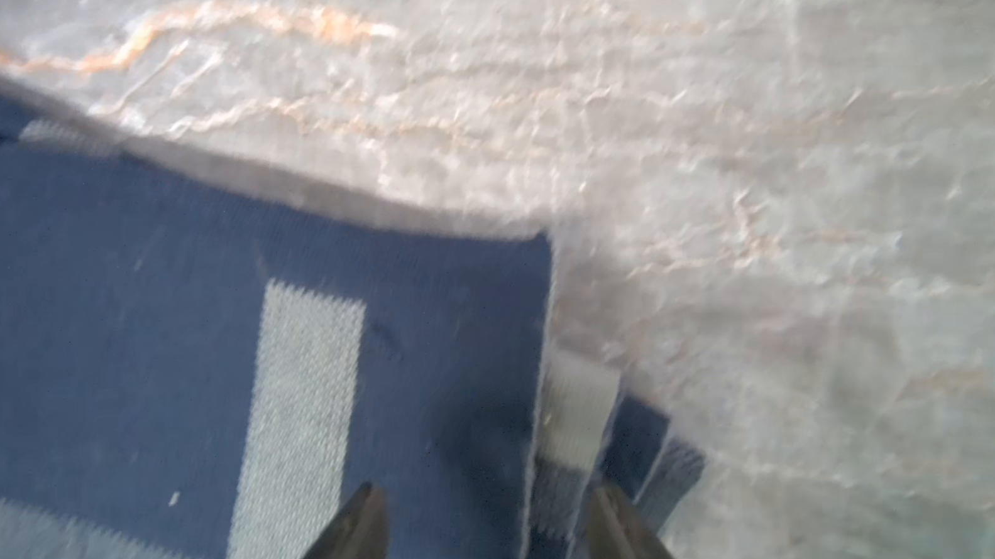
Horizontally, the navy striped cloth seen at [163, 355] is offset from the gripper to the left.
The forward offset of the navy striped cloth seen at [163, 355] from the gripper's fingertips along the gripper's pointing direction is 4.6 cm.
